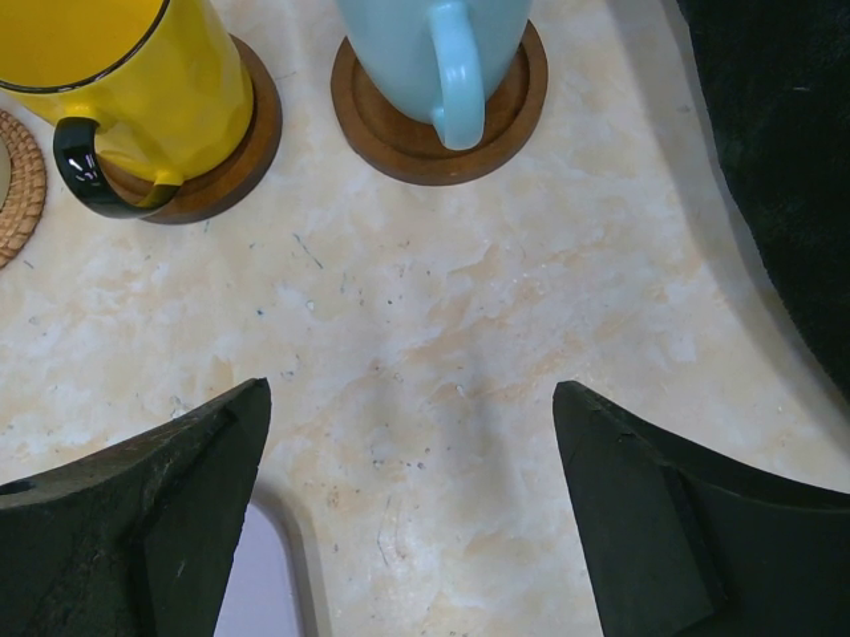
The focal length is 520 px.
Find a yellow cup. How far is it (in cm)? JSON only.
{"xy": [140, 82], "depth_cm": 18.9}
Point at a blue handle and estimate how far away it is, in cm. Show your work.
Pixel: (458, 120)
Endpoints: (440, 75), (481, 74)
Size in the image = sqrt((481 - 440)**2 + (75 - 74)**2) = 41 px
Real size ~ 1.3 cm
Depth = focal length * real size / size in the image = 520 * 1.3 / 41 = 16.5 cm
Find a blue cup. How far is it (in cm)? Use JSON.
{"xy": [393, 36], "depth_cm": 18.0}
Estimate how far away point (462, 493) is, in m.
0.238
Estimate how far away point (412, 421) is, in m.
0.245
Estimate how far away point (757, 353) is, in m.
0.237
